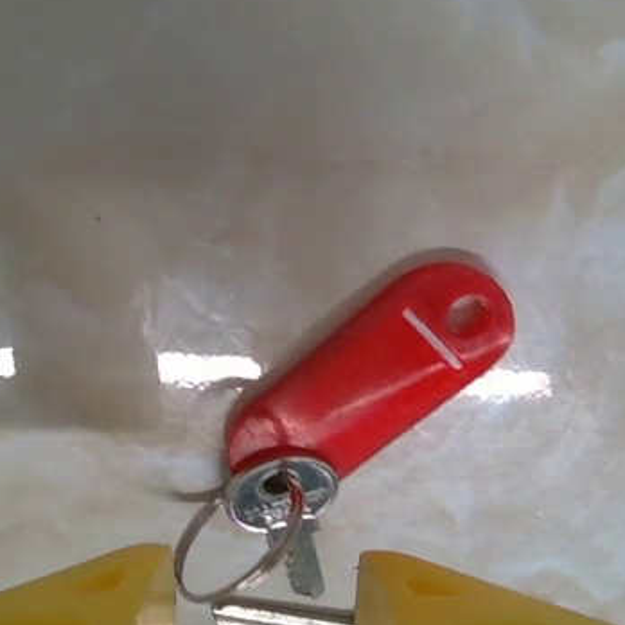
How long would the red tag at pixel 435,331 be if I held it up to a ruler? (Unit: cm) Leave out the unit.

4.3

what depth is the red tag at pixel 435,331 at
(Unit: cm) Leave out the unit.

10.1

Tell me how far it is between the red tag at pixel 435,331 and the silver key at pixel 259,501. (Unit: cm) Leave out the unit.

3.8

